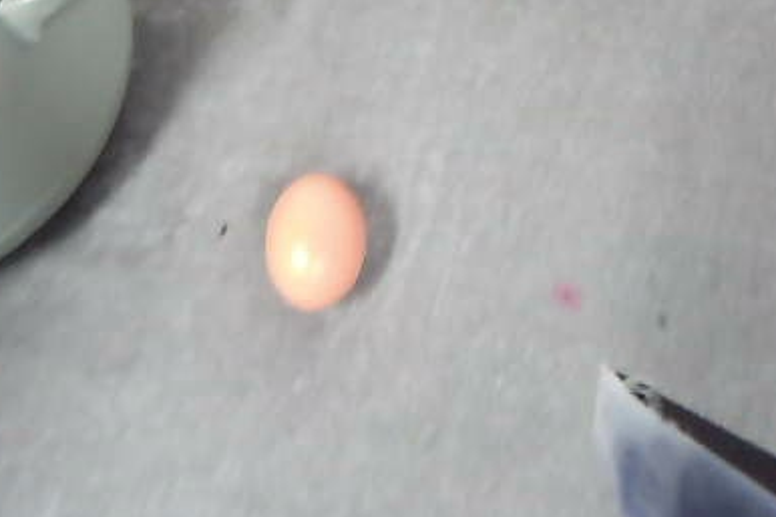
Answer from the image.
**Jaw opening for the egg, in mm? Format: JSON**
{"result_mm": 42}

**What's the distance from my viewpoint to the egg, in mm? Format: JSON**
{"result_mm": 372}

